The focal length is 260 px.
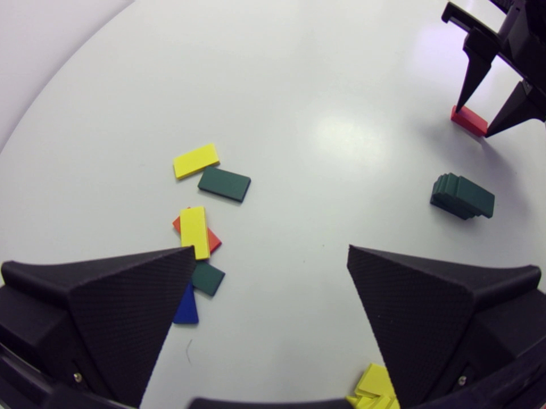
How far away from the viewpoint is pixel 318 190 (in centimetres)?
20.8

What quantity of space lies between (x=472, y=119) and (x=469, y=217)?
114 mm

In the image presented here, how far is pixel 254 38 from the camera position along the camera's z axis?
0.285 meters

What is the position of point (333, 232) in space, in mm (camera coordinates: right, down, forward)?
(46, 22, 195)

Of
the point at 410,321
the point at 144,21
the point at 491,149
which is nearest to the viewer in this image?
the point at 410,321

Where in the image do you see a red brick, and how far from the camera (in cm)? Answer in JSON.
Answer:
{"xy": [468, 121], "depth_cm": 20.5}

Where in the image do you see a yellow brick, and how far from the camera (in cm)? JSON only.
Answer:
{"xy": [195, 159], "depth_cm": 22.2}

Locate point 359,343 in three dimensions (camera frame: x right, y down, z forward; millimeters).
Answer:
(63, 104, 164)

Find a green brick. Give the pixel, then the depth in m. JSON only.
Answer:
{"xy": [224, 184], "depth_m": 0.211}

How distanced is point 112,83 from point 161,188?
8.48 inches

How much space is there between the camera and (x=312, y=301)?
0.587 feet

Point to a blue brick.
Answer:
[186,307]

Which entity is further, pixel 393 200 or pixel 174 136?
pixel 174 136

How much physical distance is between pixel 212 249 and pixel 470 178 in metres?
0.244

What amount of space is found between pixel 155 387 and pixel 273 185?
0.672 feet

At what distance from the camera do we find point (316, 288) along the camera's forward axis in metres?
0.182

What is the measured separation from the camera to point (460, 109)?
20.5 centimetres

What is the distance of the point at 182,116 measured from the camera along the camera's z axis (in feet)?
0.815

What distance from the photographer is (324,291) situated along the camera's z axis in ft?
0.593

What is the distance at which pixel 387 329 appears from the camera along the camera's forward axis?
0.078 metres

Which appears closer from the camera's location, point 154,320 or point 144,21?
point 154,320
